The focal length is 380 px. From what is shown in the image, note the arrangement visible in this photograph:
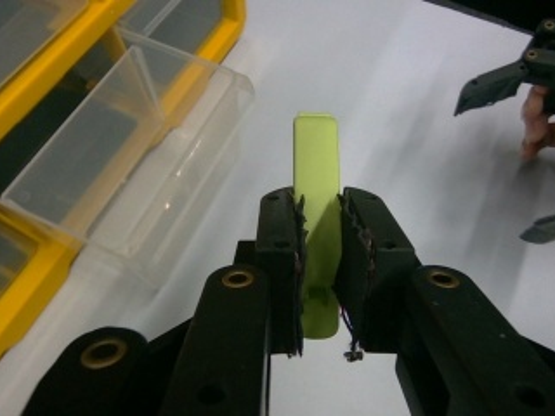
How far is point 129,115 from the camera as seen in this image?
9.58 inches

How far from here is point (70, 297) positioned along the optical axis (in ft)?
0.844

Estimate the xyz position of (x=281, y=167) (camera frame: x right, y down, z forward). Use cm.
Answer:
(0.3, -3.2, 30.1)

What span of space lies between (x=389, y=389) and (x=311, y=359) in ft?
0.171

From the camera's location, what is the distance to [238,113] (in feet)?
0.671

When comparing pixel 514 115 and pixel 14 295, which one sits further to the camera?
pixel 514 115

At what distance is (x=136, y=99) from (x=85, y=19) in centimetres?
5.3

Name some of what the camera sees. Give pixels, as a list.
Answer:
- pulled-out clear drawer (130,146)

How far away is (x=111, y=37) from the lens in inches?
8.72

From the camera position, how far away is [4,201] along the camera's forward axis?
17.3cm

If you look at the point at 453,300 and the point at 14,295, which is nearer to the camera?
the point at 453,300

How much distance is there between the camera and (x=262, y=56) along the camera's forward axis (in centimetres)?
34.9

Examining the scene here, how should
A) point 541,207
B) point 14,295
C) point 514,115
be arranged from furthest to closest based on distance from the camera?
point 514,115 > point 541,207 > point 14,295

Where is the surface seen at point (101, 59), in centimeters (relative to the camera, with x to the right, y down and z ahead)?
(-10.7, -9.0, 22.9)

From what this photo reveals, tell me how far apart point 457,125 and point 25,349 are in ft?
1.194

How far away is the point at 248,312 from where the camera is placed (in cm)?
6.2

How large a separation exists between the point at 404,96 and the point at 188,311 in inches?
10.00

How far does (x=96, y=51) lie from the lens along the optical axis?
22.4 cm
